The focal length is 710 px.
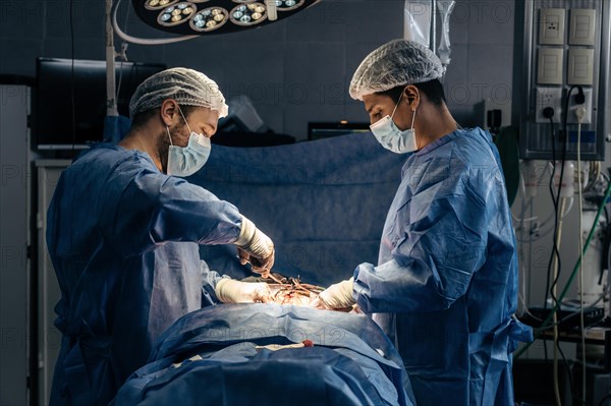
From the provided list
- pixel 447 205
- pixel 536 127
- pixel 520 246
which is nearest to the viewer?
pixel 447 205

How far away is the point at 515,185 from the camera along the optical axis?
3.11m

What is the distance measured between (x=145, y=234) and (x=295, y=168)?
1041 mm

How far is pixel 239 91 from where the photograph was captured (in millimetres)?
4738

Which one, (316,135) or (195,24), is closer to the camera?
(195,24)

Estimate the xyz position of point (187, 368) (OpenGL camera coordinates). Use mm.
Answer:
(-247, -348, -1480)

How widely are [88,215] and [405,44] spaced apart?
45.5 inches

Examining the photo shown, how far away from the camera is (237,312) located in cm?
198

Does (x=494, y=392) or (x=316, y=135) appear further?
(x=316, y=135)

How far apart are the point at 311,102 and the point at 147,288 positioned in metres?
2.93

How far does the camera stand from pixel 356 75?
240cm

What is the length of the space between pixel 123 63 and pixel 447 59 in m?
2.00

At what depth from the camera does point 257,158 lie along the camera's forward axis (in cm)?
294

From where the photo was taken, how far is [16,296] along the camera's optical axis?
12.8 feet

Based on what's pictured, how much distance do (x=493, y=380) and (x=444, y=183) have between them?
66 centimetres

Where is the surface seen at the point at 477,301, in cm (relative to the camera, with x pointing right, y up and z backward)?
(53, -30, -217)

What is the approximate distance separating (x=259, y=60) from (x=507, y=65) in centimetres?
172

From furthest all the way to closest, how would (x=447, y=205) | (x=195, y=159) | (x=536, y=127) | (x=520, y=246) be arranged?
(x=520, y=246)
(x=536, y=127)
(x=195, y=159)
(x=447, y=205)

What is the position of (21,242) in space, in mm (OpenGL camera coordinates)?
(-1571, -220, -3912)

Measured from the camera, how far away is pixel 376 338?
199 centimetres

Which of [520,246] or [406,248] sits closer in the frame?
[406,248]

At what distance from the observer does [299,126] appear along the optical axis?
16.0 feet

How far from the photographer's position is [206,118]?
2449 millimetres
